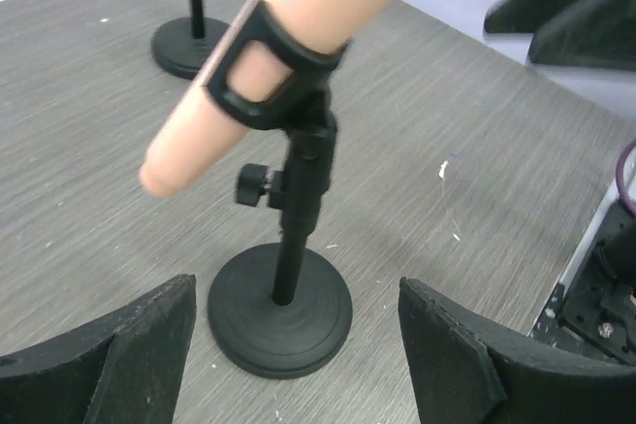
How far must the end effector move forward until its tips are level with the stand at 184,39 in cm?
41.1 cm.
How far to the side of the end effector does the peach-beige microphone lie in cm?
Left by 4.3 cm.
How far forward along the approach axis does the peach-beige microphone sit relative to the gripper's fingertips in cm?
6.8 cm.
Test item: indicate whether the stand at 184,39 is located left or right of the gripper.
Left.
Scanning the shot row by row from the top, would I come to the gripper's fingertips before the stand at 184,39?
No.
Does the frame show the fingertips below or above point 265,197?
Below.
